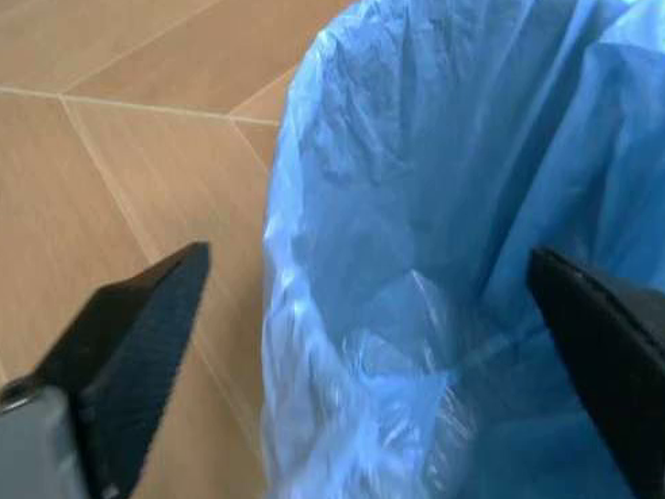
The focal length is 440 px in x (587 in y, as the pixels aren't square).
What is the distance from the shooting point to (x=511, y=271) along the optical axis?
0.324 meters

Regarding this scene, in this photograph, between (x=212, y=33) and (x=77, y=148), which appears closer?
(x=77, y=148)

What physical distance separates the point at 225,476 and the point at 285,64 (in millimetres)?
351

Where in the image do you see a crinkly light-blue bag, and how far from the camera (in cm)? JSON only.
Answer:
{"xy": [446, 244], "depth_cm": 35.1}

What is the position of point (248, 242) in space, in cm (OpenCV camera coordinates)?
(-8.2, -0.5, 42.3)

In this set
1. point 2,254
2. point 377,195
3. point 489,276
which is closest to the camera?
point 377,195

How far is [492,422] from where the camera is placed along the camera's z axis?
356 mm

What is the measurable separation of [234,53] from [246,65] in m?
0.022

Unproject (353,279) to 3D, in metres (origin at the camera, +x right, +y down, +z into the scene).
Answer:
(0.017, 0.018, 0.344)

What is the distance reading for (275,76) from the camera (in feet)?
1.678

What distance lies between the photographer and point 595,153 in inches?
9.50

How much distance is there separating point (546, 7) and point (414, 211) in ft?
0.448

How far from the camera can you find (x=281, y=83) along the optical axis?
0.509 m

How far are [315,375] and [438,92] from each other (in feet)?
0.578

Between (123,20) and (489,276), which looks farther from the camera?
(123,20)

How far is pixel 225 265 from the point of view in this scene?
1.354ft

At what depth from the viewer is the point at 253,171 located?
1.502 feet

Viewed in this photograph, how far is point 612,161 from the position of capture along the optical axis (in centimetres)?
23.5
